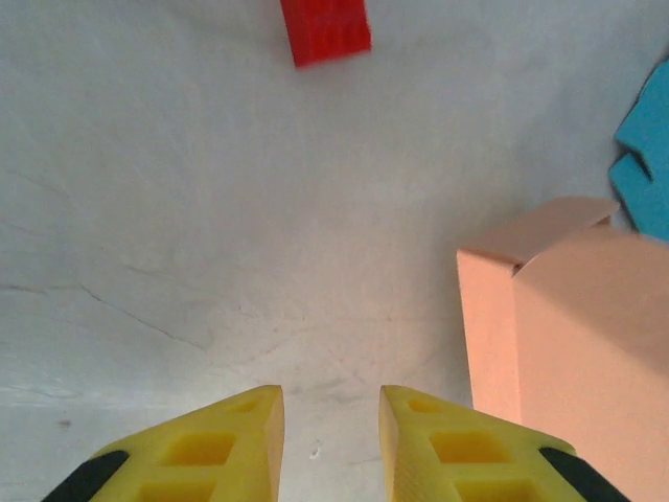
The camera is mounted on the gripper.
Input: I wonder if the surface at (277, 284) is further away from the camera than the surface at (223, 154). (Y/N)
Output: Y.
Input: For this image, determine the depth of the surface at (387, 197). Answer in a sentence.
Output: In camera coordinates, the surface at (387, 197) has a depth of 9.2 inches.
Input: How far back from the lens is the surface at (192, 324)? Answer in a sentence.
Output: From the viewpoint of this photo, the surface at (192, 324) is 7.6 inches away.
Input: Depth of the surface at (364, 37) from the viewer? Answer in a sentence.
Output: The surface at (364, 37) is at a depth of 7.2 inches.
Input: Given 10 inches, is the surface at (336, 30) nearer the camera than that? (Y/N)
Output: Y.
